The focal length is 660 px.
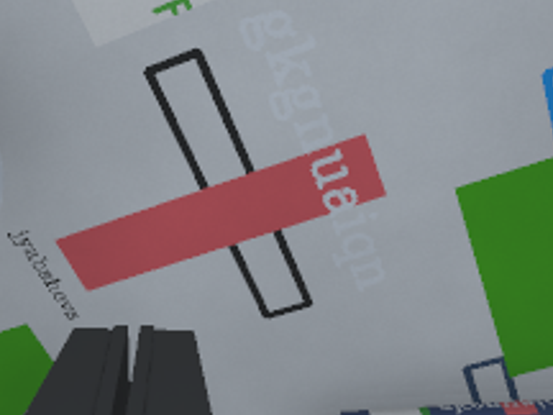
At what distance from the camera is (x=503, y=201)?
0.502 feet

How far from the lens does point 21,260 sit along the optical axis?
153mm

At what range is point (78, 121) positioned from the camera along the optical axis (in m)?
0.134

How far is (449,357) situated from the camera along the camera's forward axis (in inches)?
7.03

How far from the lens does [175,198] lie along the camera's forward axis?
0.147 metres
